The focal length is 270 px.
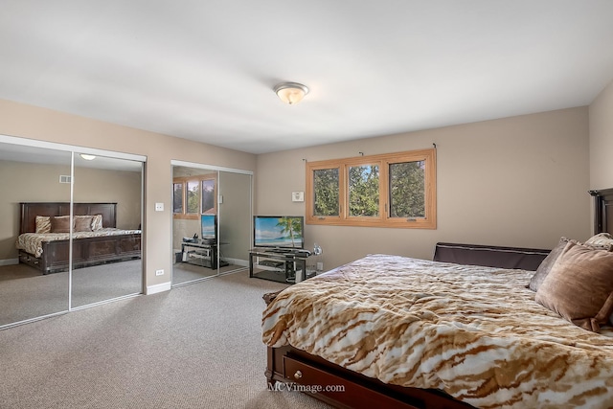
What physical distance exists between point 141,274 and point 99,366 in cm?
206

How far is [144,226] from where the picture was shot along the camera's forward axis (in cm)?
406

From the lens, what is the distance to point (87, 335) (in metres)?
2.75

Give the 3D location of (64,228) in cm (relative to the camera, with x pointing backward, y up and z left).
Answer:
(-344, -30, 304)

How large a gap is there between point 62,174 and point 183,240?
1.91m

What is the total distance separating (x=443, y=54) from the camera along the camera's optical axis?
2.06m

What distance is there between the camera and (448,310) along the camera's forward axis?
163cm

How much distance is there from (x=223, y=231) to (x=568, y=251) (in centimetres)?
481

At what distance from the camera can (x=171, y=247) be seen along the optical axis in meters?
4.41

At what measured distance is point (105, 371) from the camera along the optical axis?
2.16 meters

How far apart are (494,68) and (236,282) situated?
4415 mm

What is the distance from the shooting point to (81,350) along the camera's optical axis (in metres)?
2.47

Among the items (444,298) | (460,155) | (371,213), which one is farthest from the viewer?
(371,213)

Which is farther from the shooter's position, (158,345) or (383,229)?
(383,229)

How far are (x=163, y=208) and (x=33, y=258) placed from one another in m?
1.57

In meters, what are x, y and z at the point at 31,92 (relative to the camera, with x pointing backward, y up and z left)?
(-2.70, 1.11, 2.72)

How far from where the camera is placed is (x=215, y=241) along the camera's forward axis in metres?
5.13

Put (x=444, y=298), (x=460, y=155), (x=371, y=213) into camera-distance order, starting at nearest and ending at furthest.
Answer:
1. (x=444, y=298)
2. (x=460, y=155)
3. (x=371, y=213)

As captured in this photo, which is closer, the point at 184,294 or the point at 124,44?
the point at 124,44

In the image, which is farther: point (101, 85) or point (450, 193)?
point (450, 193)

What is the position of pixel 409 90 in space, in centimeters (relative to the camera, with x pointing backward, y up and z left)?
(-271, 113, -102)

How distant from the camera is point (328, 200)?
5051 mm

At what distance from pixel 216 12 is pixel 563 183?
399cm
